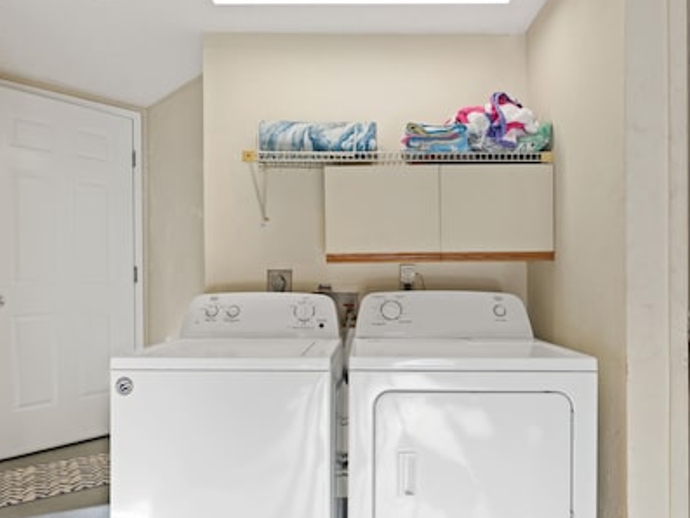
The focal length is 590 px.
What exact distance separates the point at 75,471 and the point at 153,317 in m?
0.96

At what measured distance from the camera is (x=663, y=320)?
1625 millimetres

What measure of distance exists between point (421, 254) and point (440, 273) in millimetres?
338

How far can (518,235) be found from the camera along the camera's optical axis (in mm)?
2262

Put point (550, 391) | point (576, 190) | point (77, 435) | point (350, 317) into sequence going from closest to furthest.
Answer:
point (550, 391)
point (576, 190)
point (350, 317)
point (77, 435)

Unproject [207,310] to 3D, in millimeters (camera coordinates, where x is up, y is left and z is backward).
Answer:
(-207, 548, -2366)

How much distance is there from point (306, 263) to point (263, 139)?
570 mm

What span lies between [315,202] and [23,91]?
1.58 m

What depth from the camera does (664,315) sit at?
1.63 meters

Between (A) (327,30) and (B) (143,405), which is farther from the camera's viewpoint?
(A) (327,30)

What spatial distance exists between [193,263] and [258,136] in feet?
3.46

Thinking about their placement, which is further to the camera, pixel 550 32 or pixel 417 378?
pixel 550 32

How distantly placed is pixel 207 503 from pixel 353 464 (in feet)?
1.41

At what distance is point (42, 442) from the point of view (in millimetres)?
2966

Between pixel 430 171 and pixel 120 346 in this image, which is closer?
pixel 430 171

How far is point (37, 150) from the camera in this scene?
118 inches

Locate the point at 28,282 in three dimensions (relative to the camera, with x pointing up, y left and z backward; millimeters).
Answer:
(-119, 1560, -2945)

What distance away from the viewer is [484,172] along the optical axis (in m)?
2.27

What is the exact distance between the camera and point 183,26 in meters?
2.55

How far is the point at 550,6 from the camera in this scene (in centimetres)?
228

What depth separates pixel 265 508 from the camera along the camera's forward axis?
5.42 ft

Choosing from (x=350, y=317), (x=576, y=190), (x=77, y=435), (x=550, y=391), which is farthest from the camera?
(x=77, y=435)

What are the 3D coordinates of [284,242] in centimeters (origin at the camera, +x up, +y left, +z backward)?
(7, 27, -262)
